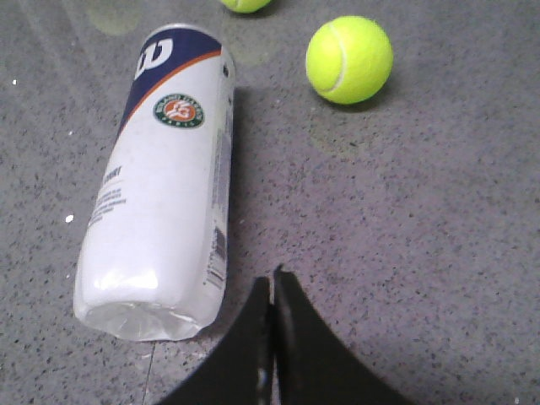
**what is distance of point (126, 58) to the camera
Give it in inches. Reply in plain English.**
Relative to the camera, point (126, 58) sits at a depth of 15.3 inches.

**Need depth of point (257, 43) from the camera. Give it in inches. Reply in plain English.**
In this image, the depth of point (257, 43) is roughly 15.3 inches.

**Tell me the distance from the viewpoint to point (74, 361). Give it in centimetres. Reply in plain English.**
From the lens, point (74, 361) is about 21.8 centimetres away.

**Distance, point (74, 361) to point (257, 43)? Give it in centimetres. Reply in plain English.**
Going straight from point (74, 361) to point (257, 43) covers 29.9 centimetres.

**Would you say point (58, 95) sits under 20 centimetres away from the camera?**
nope

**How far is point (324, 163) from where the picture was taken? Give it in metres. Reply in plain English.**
From where the picture was taken, point (324, 163) is about 0.291 metres away.

